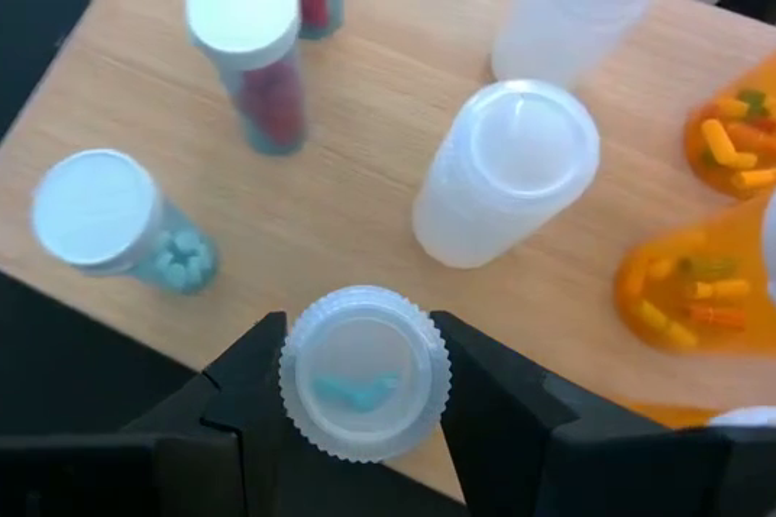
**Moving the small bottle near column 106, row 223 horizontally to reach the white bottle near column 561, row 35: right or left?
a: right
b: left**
a

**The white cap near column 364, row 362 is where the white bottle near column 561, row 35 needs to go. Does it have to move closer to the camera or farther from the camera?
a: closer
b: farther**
a

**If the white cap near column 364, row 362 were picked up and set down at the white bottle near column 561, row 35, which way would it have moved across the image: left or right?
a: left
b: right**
b

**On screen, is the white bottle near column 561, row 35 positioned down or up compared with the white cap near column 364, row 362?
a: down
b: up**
b

